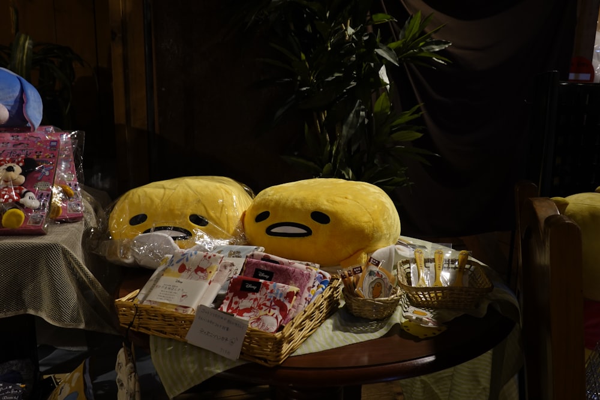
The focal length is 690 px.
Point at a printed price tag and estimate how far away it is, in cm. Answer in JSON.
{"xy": [218, 332], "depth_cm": 126.7}
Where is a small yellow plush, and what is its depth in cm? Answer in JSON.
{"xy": [323, 221], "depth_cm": 163.2}
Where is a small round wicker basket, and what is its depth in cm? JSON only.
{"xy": [371, 304], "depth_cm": 137.6}
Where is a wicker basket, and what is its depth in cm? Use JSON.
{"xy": [253, 337], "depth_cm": 123.5}
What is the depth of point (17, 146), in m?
1.777
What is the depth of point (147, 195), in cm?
179.2
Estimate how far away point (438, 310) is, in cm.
142.9
